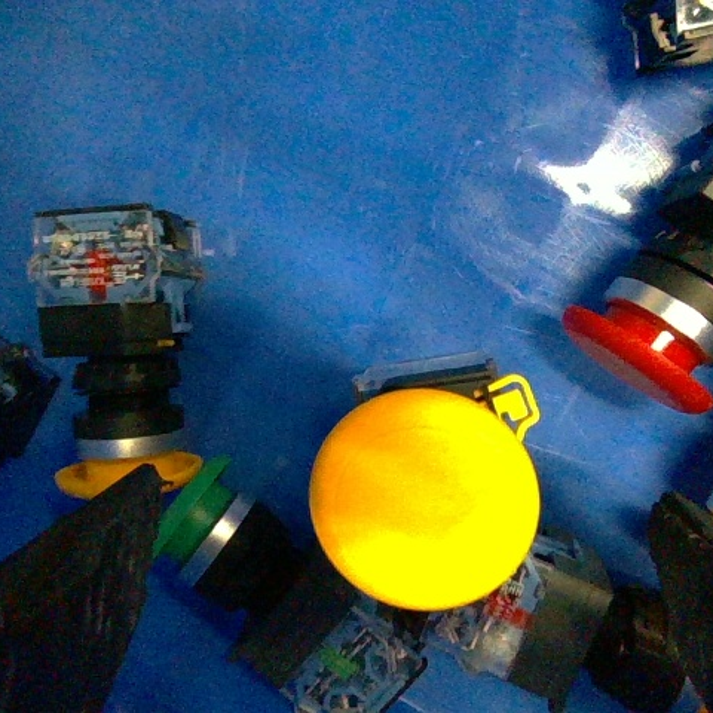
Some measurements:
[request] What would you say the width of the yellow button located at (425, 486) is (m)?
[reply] 0.037
